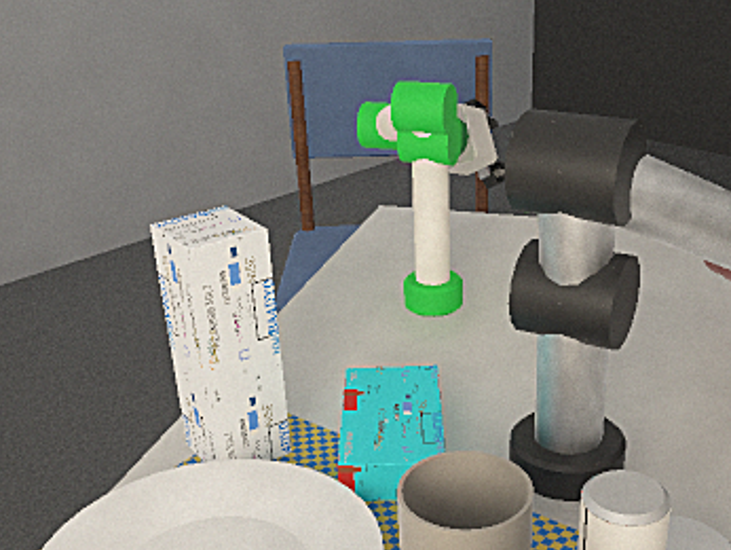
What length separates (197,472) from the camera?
2.611 ft

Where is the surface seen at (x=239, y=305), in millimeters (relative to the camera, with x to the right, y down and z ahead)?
(-100, 25, 771)

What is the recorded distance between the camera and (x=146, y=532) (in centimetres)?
74.8

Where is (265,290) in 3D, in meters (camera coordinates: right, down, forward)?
(-0.081, 0.013, 0.780)

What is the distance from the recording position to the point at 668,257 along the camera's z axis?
3.981 feet

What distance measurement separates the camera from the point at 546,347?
739 mm

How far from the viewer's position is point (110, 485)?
205.7 cm

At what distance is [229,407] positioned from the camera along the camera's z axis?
79.5 cm

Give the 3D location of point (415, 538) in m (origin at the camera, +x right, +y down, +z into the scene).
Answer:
(0.032, 0.170, 0.605)

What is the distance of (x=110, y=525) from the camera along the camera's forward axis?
747mm

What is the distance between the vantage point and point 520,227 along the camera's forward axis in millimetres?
1335

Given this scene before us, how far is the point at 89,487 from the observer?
6.740ft
